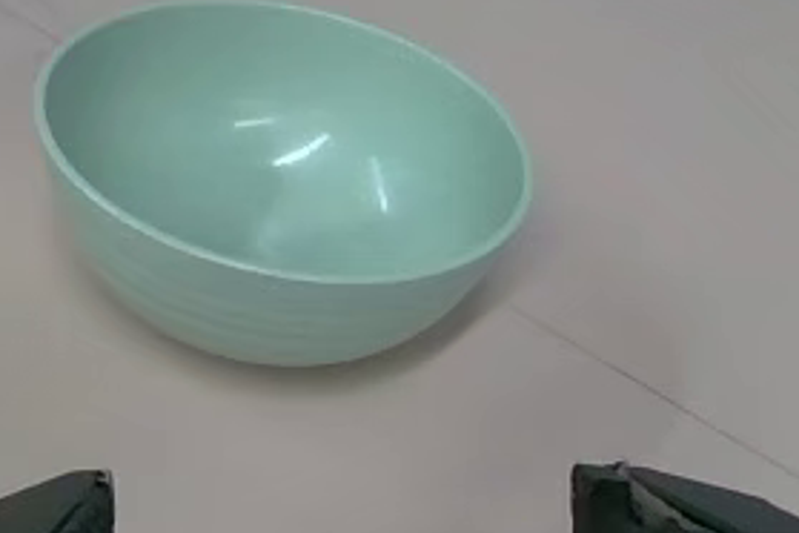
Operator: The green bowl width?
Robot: Around 4.9 inches
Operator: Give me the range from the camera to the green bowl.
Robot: Around 13.5 inches
